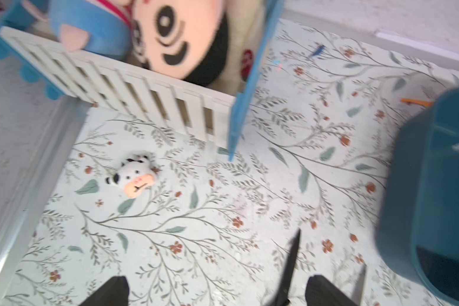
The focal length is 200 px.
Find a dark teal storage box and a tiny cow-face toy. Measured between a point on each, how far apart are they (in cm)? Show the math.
Dark teal storage box: at (447, 236), depth: about 26.6 cm
Tiny cow-face toy: at (134, 176), depth: about 24.9 cm
Difference in the image plane: about 42.0 cm
Depth difference = 26.6 - 24.9 = 1.7 cm
Total distance = sqrt(difference in the image plane^2 + depth difference^2) = sqrt(42.0^2 + 1.7^2) = 42.0 cm
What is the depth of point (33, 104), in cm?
30.9
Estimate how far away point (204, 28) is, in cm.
16.9
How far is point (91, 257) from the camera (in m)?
0.256
